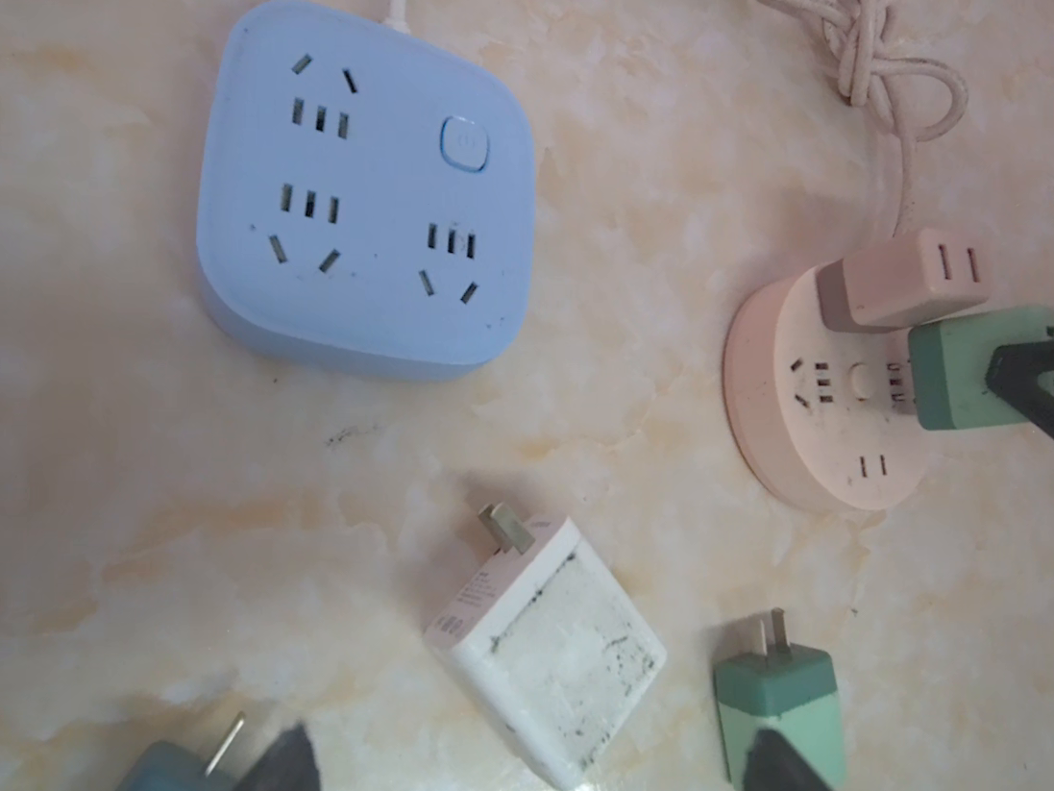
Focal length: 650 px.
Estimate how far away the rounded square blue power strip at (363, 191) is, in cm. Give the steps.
Actual span ≈ 9.6 cm
Endpoints: (202, 170), (533, 214)
Span in the image = sqrt((533 - 202)^2 + (214 - 170)^2) = 334 px
Depth = focal length * actual span / span in the image = 650 * 9.6 / 334 = 18.7 cm
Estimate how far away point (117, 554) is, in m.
0.174
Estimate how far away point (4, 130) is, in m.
0.177
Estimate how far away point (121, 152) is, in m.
0.189
